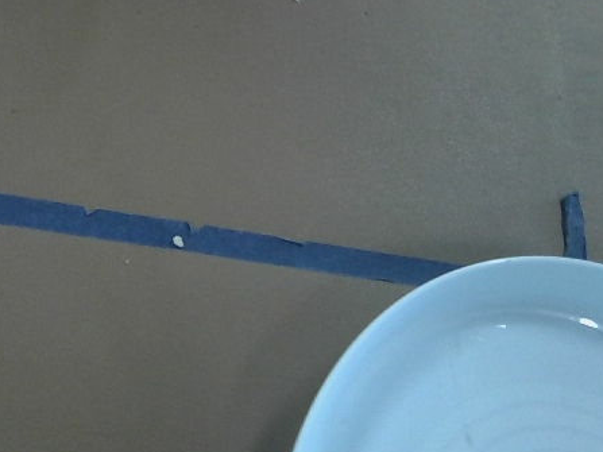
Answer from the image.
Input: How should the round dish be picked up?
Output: Gently, by its rim
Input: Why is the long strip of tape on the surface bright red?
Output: The long strip of tape is actually blue, not red.
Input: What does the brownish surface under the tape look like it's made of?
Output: Possibly cardboard or heavy paper
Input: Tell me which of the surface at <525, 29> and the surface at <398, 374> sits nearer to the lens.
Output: surface at <398, 374>
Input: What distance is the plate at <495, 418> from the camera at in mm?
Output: 211
